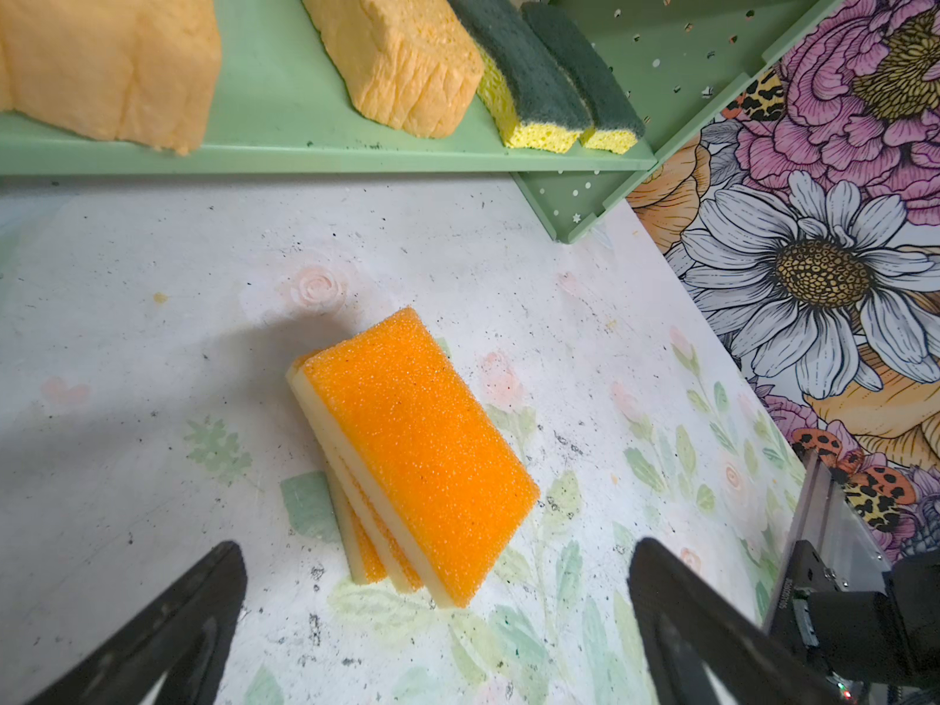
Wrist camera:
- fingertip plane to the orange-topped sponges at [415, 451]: 7.8 centimeters
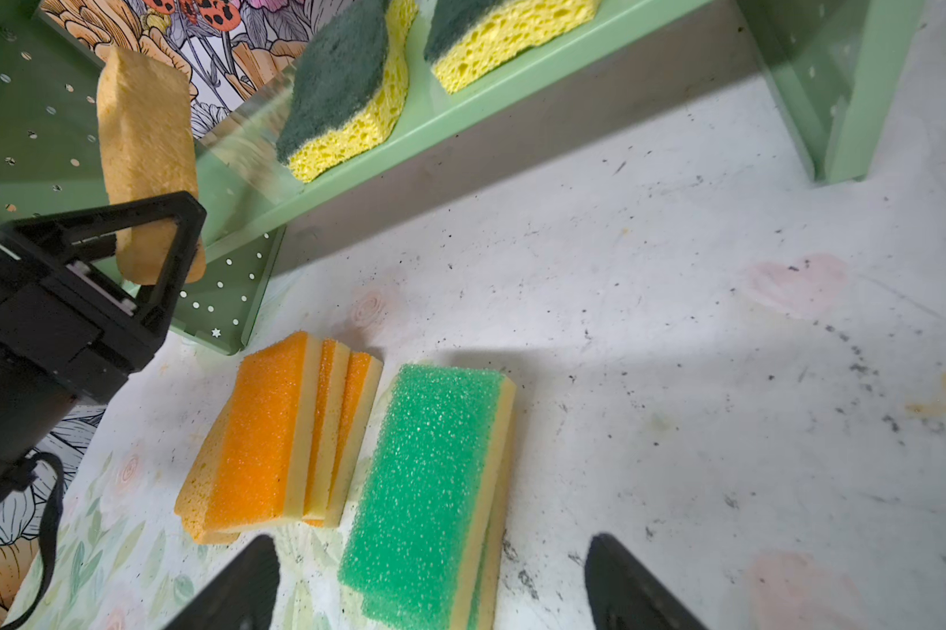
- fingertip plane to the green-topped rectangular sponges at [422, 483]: 8.2 centimeters
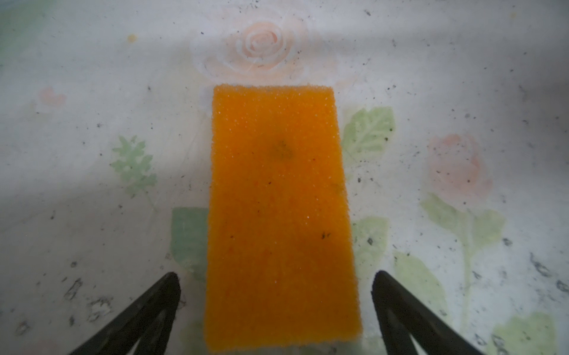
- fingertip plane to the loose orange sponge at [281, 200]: 2.0 centimeters
